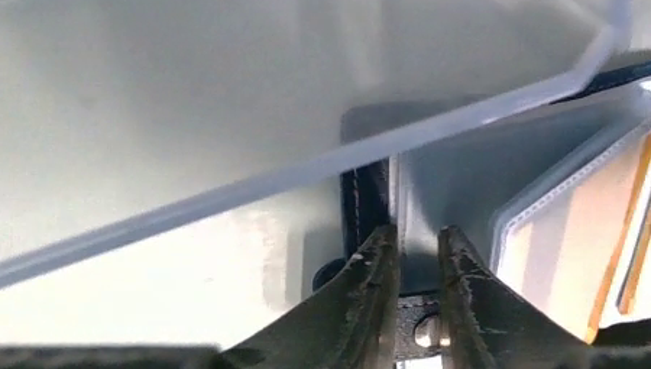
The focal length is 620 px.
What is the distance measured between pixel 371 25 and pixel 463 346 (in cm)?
6.4

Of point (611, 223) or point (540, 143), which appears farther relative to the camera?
point (611, 223)

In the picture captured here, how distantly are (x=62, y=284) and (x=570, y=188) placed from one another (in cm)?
12.1

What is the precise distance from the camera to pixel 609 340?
0.720ft

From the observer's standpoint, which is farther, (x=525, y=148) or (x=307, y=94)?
(x=525, y=148)

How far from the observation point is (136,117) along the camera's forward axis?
0.12m

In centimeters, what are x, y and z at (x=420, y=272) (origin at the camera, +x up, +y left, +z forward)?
(-2.3, -2.5, 16.1)

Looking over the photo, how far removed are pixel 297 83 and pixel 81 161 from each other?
4.1 cm

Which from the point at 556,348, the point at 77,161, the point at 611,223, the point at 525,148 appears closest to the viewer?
the point at 556,348

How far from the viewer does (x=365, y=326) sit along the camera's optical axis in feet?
0.30

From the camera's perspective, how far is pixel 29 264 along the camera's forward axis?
0.429 ft

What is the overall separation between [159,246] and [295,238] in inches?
1.14

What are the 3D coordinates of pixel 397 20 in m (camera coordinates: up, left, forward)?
(0.031, -0.014, 0.118)

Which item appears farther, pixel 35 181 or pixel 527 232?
pixel 527 232

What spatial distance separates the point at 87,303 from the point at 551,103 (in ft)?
0.37

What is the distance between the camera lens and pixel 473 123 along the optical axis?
0.451ft

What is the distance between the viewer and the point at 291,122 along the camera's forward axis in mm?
126

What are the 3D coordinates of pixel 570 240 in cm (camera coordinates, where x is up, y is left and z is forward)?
(-1.6, -7.1, 17.2)

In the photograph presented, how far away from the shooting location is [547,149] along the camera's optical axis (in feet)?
0.49

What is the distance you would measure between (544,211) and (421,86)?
58mm

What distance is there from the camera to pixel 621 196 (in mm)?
165

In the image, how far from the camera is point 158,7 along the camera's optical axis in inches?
4.17

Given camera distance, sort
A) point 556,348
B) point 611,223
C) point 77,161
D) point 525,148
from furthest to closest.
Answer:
point 611,223
point 525,148
point 77,161
point 556,348
